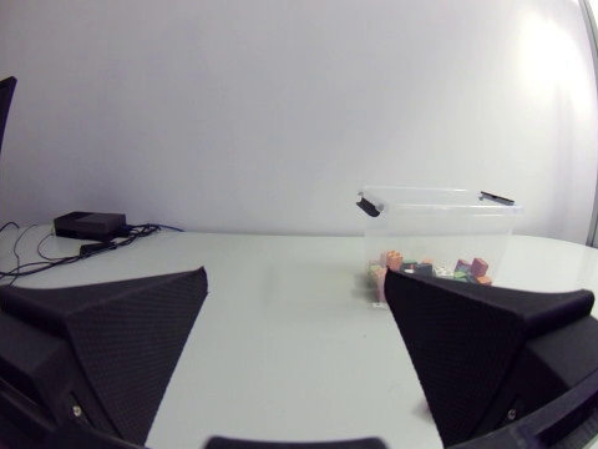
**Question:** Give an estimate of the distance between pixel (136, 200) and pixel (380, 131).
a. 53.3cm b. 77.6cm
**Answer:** b. 77.6cm

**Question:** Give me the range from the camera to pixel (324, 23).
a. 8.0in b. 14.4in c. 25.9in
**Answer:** c. 25.9in

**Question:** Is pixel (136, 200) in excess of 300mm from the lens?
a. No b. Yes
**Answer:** b. Yes

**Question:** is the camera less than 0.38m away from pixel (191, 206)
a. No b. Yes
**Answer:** a. No

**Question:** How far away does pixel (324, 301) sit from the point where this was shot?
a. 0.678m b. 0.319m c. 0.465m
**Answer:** c. 0.465m

